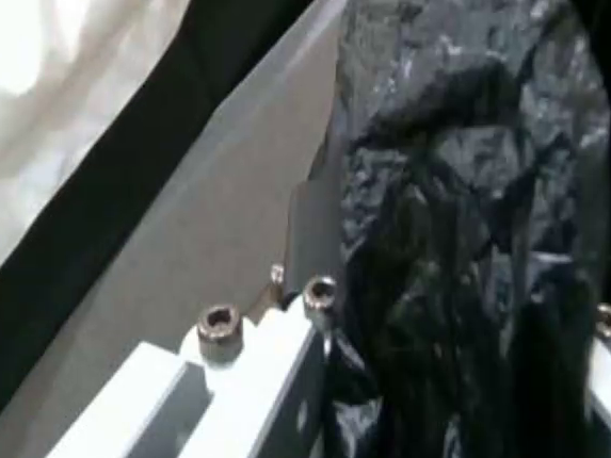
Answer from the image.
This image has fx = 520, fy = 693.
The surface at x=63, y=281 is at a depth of 46 centimetres.
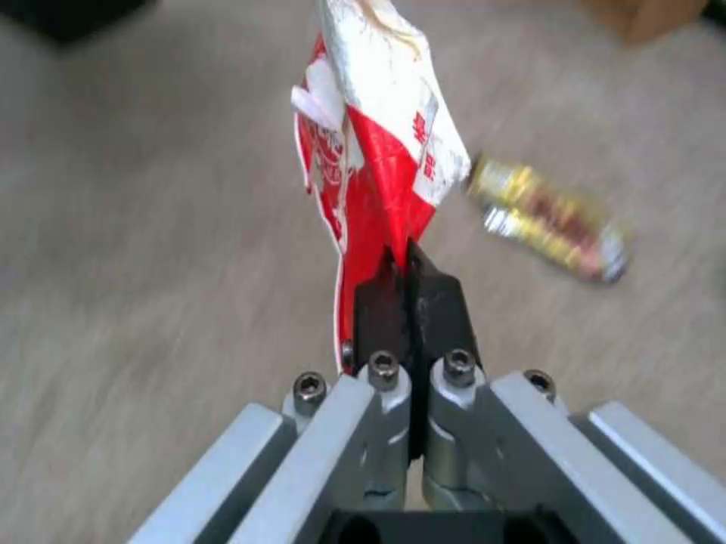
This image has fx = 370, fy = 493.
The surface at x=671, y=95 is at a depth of 66 centimetres.
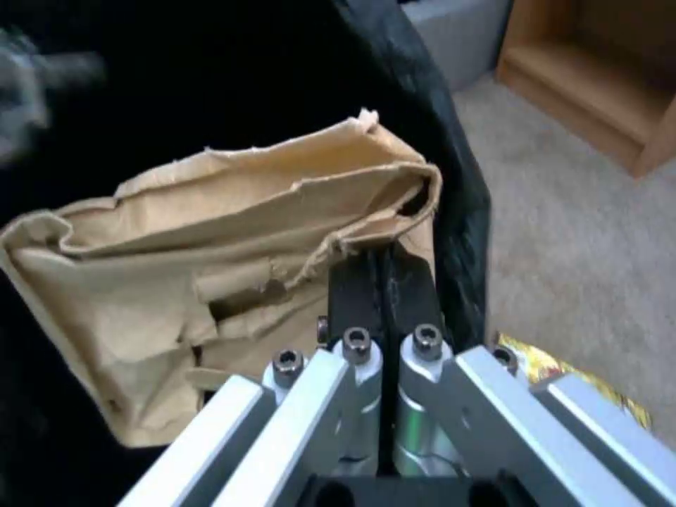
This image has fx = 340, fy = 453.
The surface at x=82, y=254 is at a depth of 12 centimetres.
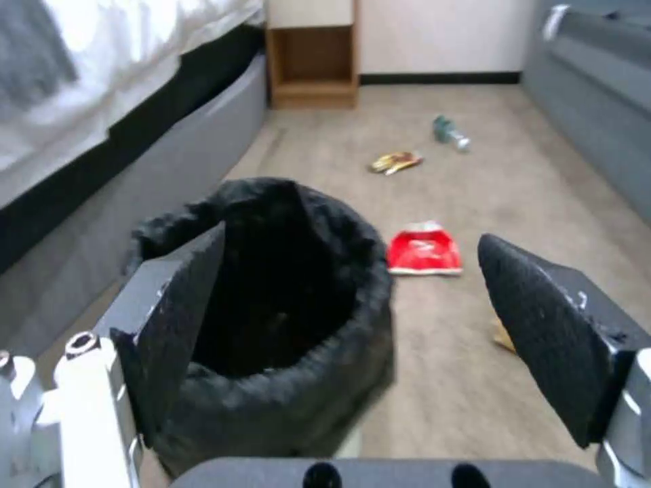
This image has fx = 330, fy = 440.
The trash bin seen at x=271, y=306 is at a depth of 50 centimetres.
